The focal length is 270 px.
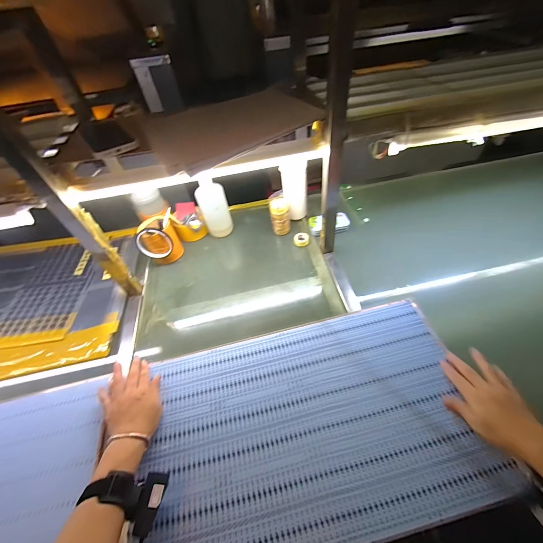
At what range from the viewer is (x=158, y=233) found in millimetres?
662

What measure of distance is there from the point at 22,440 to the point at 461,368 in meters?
0.810

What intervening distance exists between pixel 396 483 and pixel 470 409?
16.6 cm

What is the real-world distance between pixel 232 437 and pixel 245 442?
24 mm

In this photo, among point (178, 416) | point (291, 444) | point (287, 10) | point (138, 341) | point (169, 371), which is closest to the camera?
point (291, 444)

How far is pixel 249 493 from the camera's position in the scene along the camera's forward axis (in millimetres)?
397

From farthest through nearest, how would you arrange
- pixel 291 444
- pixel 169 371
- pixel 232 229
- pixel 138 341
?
pixel 232 229, pixel 138 341, pixel 169 371, pixel 291 444

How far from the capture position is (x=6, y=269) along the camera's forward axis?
0.748 metres

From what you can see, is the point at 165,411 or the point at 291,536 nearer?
the point at 291,536

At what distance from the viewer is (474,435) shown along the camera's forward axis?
406 millimetres

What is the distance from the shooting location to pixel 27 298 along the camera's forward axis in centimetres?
68.0

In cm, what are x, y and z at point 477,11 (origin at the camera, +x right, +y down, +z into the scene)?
(101.2, -127.7, 128.9)

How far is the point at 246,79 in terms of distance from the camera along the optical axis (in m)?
2.208

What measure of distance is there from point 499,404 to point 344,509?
281 millimetres

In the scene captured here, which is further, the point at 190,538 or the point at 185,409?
the point at 185,409

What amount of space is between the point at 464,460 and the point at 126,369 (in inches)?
24.19

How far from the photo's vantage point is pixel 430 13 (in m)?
1.284

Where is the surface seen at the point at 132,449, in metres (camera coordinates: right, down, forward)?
(-0.205, 0.264, 0.395)

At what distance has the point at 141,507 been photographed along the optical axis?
36.0 cm

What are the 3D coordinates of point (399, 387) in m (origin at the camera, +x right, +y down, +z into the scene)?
(0.233, 0.210, 0.468)

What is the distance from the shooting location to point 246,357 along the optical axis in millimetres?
536

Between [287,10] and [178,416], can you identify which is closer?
[178,416]

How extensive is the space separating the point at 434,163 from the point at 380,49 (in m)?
0.889
